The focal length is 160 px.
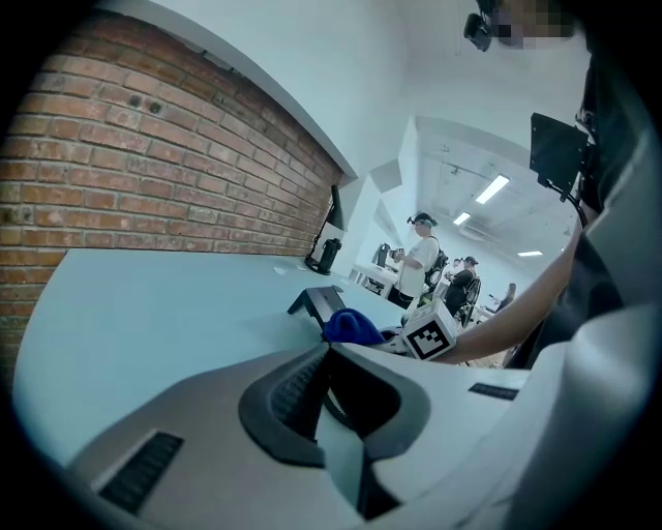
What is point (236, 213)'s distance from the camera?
1.933 feet

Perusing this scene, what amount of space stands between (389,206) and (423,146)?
5.972 feet

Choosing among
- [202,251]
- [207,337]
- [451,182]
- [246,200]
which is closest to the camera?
[207,337]

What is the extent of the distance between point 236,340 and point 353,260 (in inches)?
47.64

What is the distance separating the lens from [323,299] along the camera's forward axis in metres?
0.397

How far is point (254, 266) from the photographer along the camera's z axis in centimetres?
62.4

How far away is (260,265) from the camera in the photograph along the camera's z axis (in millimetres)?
658

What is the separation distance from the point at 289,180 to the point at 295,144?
0.609ft

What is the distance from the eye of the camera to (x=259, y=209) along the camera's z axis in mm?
670

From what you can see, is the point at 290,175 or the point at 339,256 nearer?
the point at 290,175

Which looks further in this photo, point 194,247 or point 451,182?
point 451,182

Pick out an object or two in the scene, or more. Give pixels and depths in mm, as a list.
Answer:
- telephone (316, 303): 369 mm
- cloth (352, 328): 309 mm

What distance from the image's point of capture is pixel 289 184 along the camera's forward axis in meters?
0.745

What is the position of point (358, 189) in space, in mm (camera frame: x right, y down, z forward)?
(194, -519, 1042)

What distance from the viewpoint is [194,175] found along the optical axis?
1.286ft

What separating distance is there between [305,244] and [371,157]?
0.780 m

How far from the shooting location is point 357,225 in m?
1.195

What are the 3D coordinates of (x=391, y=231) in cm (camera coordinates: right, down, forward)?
(123.5, -64.8, 304.4)
